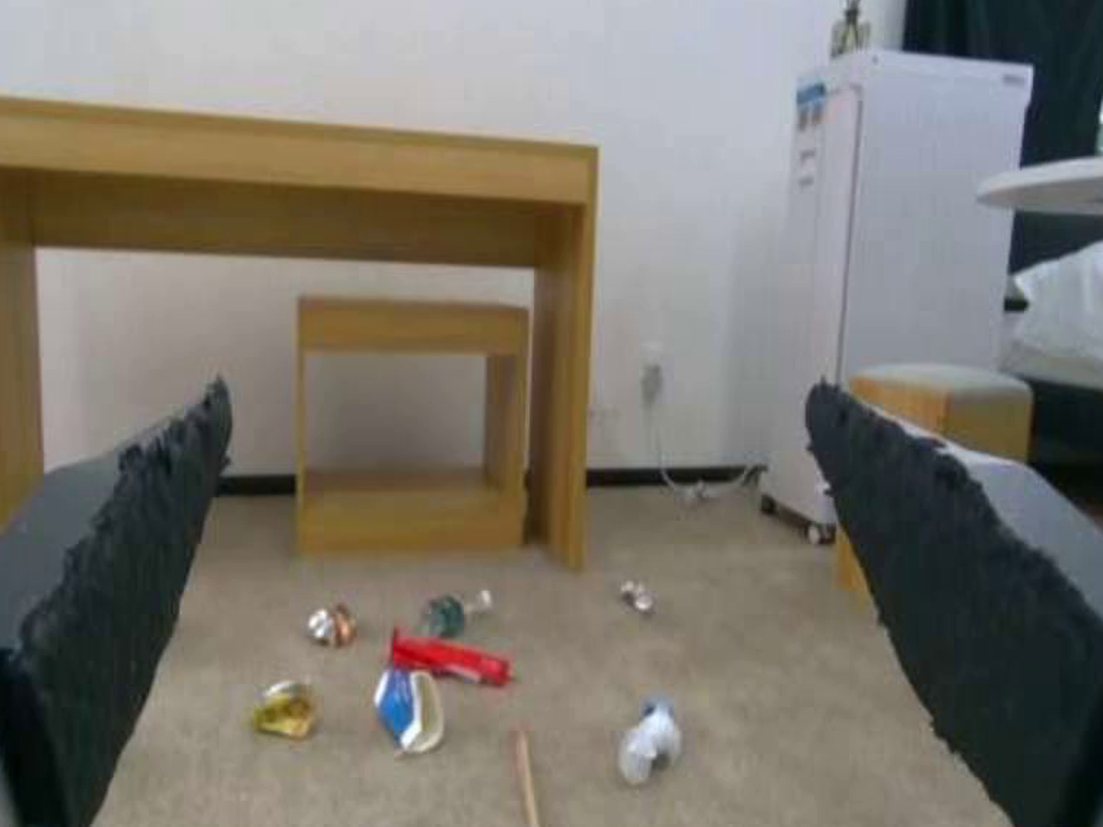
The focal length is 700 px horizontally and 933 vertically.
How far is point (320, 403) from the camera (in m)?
2.120
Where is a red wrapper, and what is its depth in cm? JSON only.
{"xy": [448, 657], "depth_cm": 122.0}
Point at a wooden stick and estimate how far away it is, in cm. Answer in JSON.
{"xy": [528, 791], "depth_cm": 94.3}
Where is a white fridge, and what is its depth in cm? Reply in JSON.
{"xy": [895, 272], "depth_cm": 185.0}
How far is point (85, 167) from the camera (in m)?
1.383
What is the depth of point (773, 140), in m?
2.365
